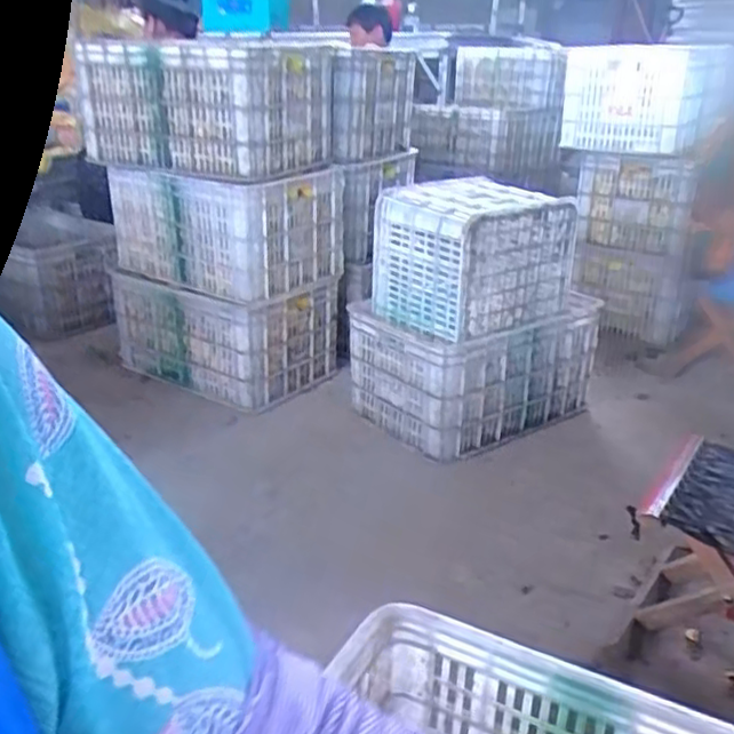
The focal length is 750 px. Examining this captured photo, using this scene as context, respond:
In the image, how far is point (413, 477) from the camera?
1.554 meters

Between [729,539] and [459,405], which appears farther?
[459,405]

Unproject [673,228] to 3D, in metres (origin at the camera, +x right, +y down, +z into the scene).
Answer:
(0.827, -0.374, 2.018)

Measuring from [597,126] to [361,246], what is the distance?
29.24 inches

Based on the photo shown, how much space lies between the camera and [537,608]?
1.230 metres

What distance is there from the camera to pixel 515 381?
164.6 centimetres

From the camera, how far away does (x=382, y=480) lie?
1.506 meters

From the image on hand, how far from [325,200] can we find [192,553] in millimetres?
1532

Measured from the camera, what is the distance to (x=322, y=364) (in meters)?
1.968

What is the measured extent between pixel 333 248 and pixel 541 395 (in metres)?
0.618

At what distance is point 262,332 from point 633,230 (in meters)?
1.078

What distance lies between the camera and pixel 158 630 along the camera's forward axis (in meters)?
0.258

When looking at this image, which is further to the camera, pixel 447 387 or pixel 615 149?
pixel 615 149

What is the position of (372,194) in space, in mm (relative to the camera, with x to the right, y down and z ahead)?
(13, -447, 1950)

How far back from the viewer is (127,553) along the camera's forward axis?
0.255m

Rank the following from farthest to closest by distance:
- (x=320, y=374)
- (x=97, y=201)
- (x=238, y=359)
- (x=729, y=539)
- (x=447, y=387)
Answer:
(x=97, y=201)
(x=320, y=374)
(x=238, y=359)
(x=447, y=387)
(x=729, y=539)

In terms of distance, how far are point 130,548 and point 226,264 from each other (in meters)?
1.499

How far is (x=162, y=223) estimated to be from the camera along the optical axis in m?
1.789

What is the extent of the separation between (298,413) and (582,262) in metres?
0.995

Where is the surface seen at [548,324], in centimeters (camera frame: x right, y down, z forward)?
(40.3, -9.5, 166.9)

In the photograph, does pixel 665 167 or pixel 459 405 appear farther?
pixel 665 167

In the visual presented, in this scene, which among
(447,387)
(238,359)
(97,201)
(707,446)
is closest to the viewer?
(707,446)

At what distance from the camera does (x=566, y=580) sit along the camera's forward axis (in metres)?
1.266
